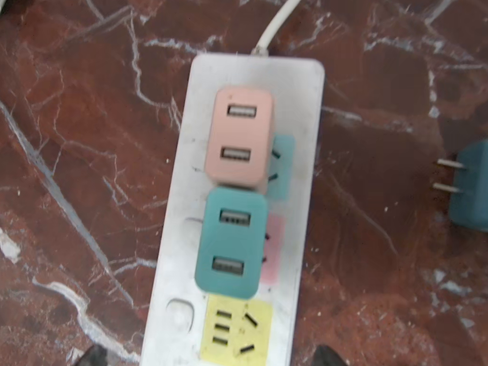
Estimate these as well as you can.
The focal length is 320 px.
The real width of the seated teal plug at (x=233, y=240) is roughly 0.026 m.
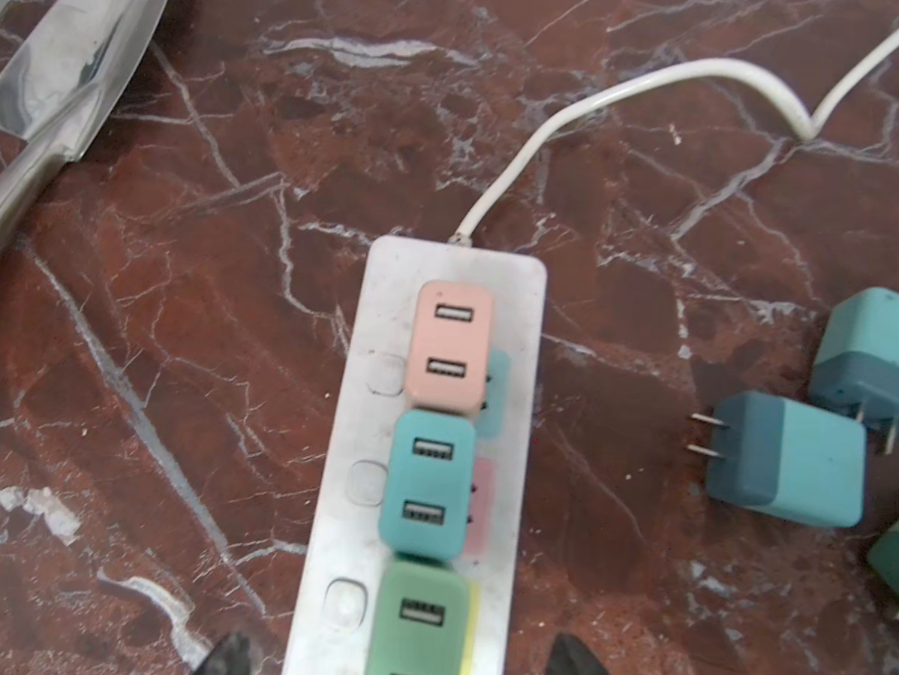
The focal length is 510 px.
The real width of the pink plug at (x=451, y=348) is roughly 0.026 m.
